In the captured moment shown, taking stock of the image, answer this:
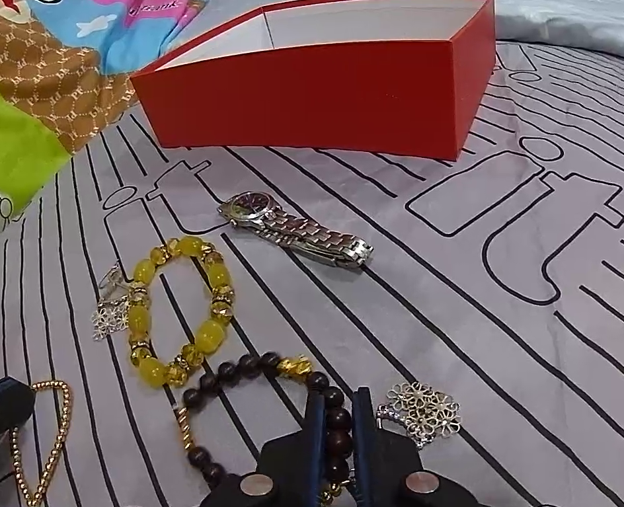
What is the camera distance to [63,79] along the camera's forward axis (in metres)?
0.42

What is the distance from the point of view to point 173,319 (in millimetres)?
171

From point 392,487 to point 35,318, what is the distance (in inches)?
8.69

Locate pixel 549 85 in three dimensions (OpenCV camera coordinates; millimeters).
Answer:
(175, -133, 254)

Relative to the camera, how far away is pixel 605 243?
5.63 inches

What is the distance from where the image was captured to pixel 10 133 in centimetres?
33.6

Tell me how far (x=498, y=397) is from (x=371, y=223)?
0.315 ft

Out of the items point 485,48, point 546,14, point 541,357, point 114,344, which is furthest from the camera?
point 546,14

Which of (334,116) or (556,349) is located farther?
(334,116)

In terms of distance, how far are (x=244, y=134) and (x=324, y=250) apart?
127 millimetres

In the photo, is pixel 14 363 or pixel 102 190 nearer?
pixel 14 363

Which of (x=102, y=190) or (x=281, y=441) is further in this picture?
(x=102, y=190)

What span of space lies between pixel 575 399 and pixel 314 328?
9.6 cm

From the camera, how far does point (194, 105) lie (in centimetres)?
25.7

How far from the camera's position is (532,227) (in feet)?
0.52

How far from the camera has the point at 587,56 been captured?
29.5cm

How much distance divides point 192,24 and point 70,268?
500 mm

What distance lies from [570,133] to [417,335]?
17.0cm

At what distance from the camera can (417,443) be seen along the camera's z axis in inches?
4.34

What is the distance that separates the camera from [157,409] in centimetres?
14.0

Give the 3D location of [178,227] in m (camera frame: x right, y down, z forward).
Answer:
(-0.074, -0.016, 0.218)

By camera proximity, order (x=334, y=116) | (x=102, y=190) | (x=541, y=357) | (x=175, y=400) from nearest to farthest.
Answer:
1. (x=541, y=357)
2. (x=175, y=400)
3. (x=334, y=116)
4. (x=102, y=190)

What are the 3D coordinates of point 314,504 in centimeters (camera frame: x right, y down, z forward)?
(0.0, 4.9, 7.0)
